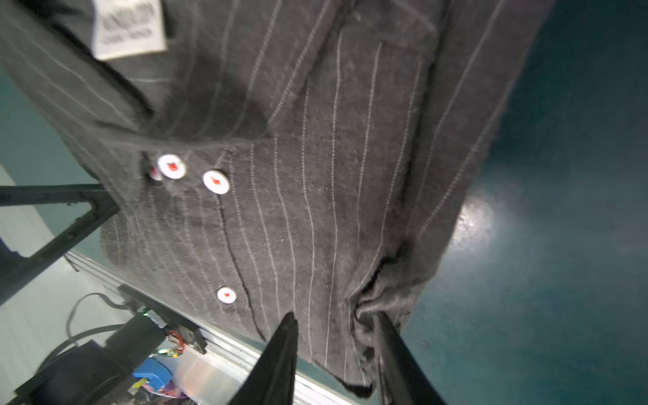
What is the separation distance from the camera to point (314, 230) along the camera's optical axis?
0.11 meters

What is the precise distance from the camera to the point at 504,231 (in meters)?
0.10

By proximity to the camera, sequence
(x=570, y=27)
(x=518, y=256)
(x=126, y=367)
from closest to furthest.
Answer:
(x=570, y=27), (x=518, y=256), (x=126, y=367)

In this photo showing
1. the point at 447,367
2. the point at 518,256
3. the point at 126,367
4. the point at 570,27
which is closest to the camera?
the point at 570,27

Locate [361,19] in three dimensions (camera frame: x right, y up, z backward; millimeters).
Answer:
(9, 47, -64)

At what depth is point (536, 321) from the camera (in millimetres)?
116

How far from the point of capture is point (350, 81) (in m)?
0.07

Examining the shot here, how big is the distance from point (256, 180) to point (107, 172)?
4.23 inches

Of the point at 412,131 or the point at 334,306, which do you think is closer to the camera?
the point at 412,131

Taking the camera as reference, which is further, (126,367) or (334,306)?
(126,367)

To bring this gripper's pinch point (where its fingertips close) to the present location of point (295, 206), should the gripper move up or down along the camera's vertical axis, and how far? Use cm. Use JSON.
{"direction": "up", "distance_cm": 4.6}

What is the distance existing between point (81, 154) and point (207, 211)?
3.49 inches

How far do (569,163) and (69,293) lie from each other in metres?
0.85

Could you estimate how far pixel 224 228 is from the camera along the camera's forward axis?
0.12 metres

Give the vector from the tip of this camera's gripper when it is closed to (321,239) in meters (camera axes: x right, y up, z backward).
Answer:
(-0.003, 0.031, -0.013)

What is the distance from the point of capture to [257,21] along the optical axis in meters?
0.07

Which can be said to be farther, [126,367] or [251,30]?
[126,367]

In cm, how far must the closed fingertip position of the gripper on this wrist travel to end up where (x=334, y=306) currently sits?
2.9

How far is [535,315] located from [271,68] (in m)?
0.16

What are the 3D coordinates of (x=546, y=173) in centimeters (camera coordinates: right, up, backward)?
(8.3, 0.8, -8.6)

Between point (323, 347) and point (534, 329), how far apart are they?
11.4 centimetres

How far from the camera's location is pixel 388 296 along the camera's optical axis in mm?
105

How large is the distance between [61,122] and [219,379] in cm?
52.2

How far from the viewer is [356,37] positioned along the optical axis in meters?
0.07

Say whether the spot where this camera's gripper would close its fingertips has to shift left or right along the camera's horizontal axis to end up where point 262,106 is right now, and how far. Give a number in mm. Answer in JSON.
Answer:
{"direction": "left", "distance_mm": 23}

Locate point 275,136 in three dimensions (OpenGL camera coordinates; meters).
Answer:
(-0.021, 0.022, -0.089)

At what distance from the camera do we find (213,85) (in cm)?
8.5
